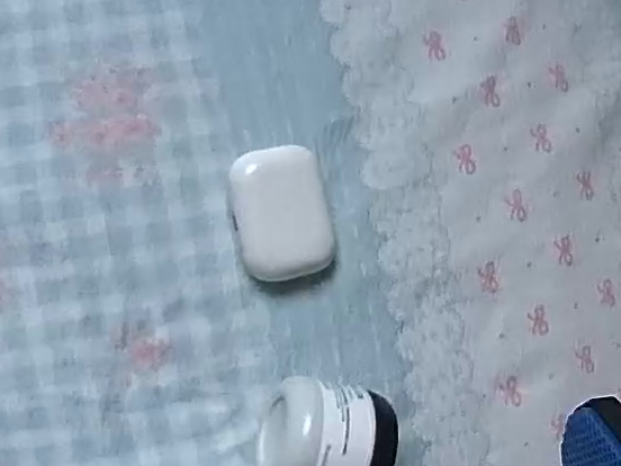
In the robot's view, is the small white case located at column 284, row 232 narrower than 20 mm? No.
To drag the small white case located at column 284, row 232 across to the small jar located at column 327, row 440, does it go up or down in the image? Down.
